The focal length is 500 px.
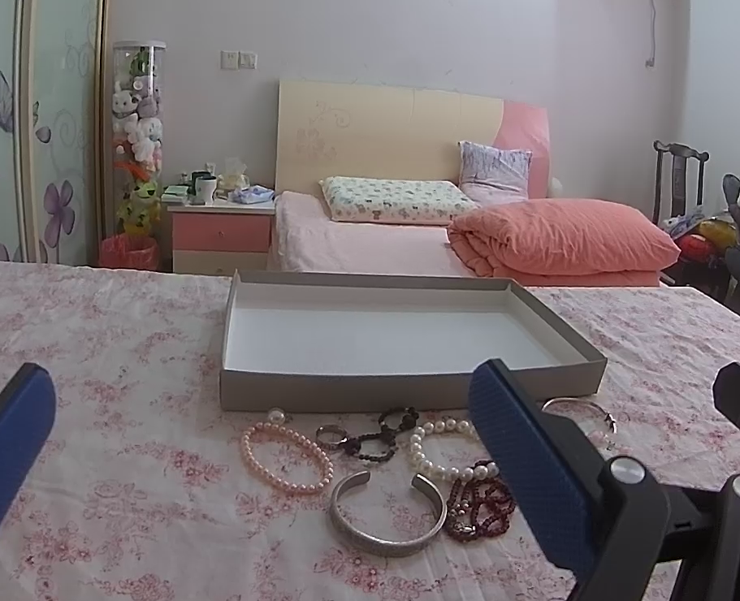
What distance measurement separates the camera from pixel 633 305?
647 millimetres

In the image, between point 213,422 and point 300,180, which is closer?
point 213,422

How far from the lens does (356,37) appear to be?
88.04 inches

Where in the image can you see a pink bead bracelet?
[287,456]

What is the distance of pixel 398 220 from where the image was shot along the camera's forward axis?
6.803 feet

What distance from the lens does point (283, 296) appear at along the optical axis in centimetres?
53.6

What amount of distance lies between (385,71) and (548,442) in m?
2.531

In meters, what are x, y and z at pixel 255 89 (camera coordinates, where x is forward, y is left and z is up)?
(2.223, 0.535, 1.021)

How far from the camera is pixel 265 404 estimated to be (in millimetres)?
352

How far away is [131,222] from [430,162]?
151.3 centimetres

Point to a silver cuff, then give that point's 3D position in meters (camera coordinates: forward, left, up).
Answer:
[389,512], at (0.282, -0.016, -0.127)

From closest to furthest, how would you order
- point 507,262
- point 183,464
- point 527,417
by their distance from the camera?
point 527,417 → point 183,464 → point 507,262

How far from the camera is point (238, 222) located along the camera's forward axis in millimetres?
2093

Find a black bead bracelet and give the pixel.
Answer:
(379,441)

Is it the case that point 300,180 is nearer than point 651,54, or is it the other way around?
point 300,180

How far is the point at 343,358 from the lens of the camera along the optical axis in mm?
444

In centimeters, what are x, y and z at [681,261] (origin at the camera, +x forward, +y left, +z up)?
(227.6, -167.3, 13.5)

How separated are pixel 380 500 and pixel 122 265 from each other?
1.980m

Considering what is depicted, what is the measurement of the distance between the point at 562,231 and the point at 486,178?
1.061m

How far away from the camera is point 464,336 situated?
1.676 feet

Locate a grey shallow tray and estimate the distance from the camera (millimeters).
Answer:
(409, 395), 373 millimeters
